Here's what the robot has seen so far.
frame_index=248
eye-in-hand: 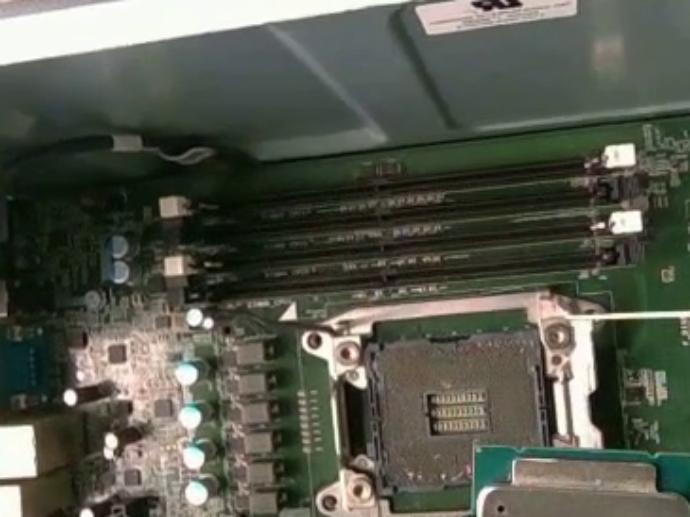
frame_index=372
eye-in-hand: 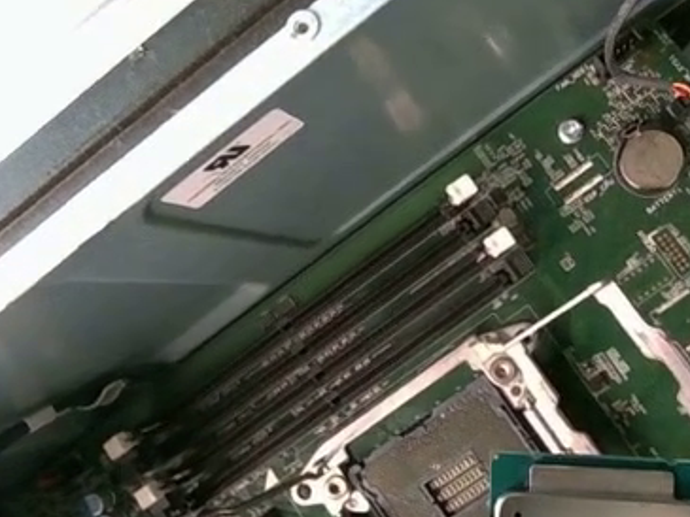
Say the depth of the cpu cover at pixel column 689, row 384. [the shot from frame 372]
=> 22.5 centimeters.
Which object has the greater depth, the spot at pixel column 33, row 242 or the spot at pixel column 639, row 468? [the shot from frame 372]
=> The spot at pixel column 639, row 468.
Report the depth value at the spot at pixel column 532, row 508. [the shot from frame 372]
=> 14.5 centimeters.
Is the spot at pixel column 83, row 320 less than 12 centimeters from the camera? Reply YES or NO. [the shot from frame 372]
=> NO.
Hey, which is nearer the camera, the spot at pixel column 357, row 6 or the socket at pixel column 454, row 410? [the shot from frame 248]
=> The spot at pixel column 357, row 6.
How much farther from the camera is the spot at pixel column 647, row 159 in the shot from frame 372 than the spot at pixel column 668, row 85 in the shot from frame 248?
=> 3.1 centimeters.
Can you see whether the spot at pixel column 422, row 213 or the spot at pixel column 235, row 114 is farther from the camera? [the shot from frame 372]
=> The spot at pixel column 422, row 213.
